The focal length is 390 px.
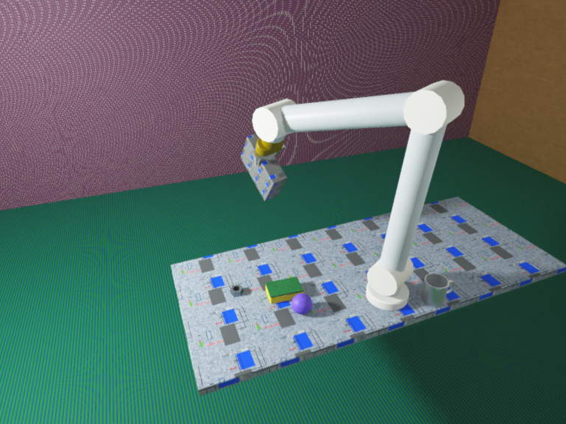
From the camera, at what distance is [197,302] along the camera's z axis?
132.8cm

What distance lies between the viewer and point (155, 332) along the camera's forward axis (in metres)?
2.236

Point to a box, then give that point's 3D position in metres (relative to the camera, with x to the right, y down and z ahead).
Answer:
(263,170), at (-0.070, -0.151, 1.445)

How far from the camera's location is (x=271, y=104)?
1.192m

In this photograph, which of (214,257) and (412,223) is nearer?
(412,223)

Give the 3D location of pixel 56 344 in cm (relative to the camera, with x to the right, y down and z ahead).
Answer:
(-125.4, 73.5, 217.9)

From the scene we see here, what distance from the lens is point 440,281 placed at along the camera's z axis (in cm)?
131.1

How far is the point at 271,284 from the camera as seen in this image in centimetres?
134.9

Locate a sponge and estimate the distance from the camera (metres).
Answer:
(283, 290), 1.323 metres

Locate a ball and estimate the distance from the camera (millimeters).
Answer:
[302,304], 1234 millimeters

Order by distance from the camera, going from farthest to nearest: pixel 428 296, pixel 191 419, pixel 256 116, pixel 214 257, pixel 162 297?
pixel 162 297 > pixel 191 419 > pixel 214 257 > pixel 428 296 > pixel 256 116

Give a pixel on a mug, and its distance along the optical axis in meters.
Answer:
[434, 293], 1.260 meters

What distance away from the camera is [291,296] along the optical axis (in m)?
1.322

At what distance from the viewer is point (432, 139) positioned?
0.974 meters

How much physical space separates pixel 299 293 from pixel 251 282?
0.619 ft

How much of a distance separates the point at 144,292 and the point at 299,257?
1419 millimetres

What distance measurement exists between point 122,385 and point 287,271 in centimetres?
114.5

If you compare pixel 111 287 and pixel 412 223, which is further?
pixel 111 287

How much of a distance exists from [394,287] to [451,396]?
101.6cm

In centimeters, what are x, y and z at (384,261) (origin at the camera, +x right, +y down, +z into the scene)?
(31.7, 15.4, 122.8)

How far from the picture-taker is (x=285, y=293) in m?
1.310
